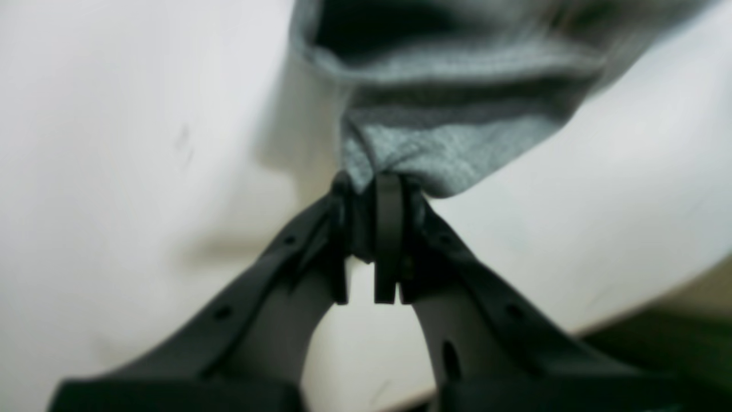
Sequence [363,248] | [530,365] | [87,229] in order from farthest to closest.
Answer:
[87,229] > [363,248] > [530,365]

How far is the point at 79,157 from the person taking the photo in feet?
0.659

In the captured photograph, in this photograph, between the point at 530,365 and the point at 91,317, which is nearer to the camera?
the point at 530,365

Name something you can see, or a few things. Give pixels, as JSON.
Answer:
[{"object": "T-shirt", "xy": [451, 142]}]

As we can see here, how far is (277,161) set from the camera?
17.7cm

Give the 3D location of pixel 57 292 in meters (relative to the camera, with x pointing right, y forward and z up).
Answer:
(-0.193, 0.187, -0.051)

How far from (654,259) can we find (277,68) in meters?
0.217

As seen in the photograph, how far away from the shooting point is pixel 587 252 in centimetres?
14.4

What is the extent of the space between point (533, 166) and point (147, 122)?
23.0cm

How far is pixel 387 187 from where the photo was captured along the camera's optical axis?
0.322 ft

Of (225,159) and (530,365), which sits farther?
(225,159)

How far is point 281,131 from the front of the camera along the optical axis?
0.178 m

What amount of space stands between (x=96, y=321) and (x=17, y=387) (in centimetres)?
7.2

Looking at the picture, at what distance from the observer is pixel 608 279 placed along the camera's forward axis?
0.141 metres

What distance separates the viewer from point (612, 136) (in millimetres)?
148

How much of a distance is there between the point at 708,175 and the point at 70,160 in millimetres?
361

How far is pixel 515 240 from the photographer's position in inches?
5.93

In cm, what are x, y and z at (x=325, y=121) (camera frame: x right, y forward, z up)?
(-2.6, 17.3, 4.9)
